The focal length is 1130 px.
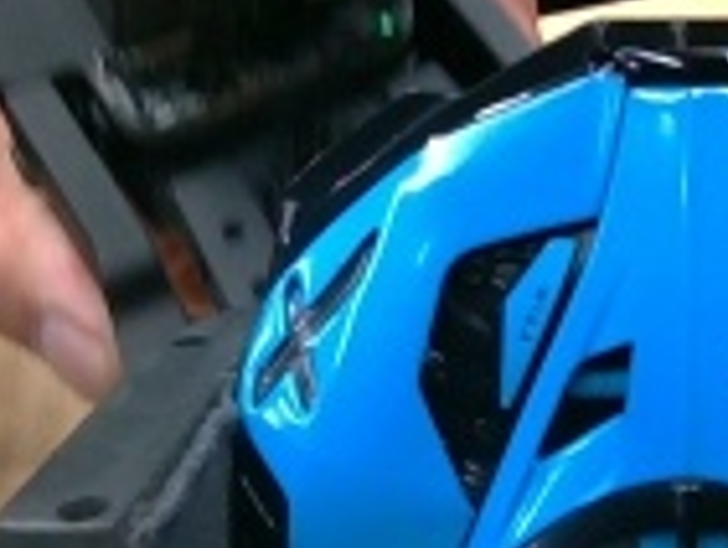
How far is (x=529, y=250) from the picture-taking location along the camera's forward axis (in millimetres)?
73

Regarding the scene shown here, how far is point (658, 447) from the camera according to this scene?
0.07m

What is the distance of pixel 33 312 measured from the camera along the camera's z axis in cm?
17.3

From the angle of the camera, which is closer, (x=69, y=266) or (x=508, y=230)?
(x=508, y=230)

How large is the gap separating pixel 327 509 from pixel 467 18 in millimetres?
116

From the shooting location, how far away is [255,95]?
16.8 cm

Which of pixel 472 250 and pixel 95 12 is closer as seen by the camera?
pixel 472 250

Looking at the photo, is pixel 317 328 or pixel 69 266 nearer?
pixel 317 328

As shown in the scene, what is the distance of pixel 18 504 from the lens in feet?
0.23

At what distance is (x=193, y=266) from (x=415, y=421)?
0.329 ft

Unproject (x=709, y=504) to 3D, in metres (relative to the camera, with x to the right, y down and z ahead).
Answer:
(0.022, 0.015, 0.068)

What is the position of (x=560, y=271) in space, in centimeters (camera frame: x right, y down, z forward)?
(1.3, 0.0, 7.2)

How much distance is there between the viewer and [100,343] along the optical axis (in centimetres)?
16.9

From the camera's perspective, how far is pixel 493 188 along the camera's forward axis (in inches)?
2.90

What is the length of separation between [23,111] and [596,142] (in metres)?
0.11

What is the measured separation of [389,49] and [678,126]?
0.10 meters

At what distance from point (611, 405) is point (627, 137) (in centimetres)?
1.8

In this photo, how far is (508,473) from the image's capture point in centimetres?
7.2

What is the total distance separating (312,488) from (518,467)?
1.4 cm

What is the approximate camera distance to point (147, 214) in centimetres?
17.1

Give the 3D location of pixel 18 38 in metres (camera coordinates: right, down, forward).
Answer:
(-0.047, -0.033, 0.170)
